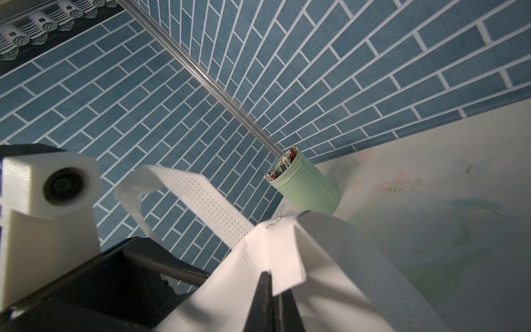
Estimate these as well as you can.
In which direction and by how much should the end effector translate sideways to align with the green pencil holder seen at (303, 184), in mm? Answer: 78 mm right
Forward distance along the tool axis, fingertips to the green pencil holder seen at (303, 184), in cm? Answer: About 31.2 cm
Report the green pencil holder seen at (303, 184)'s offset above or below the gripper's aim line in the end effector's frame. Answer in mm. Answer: 130 mm down
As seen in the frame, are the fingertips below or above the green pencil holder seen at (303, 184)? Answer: Below
